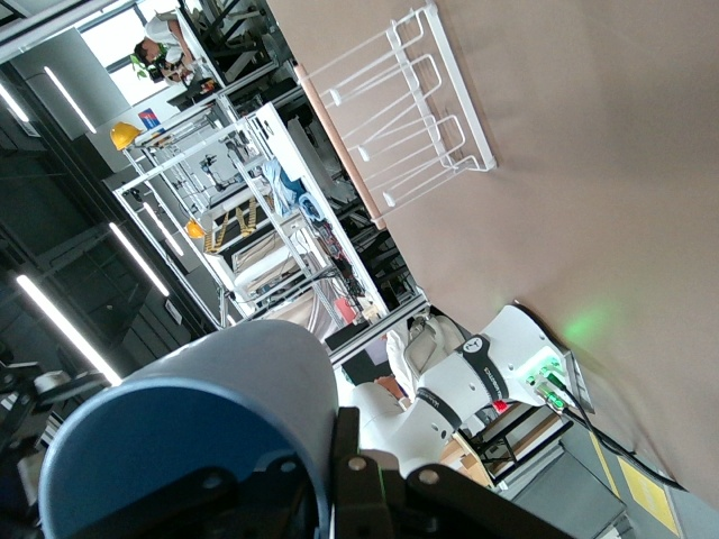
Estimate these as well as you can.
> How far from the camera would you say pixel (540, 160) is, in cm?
53 cm.
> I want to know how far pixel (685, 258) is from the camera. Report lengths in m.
0.42 m.
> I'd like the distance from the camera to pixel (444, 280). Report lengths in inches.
48 in.
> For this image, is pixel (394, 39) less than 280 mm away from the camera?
No.
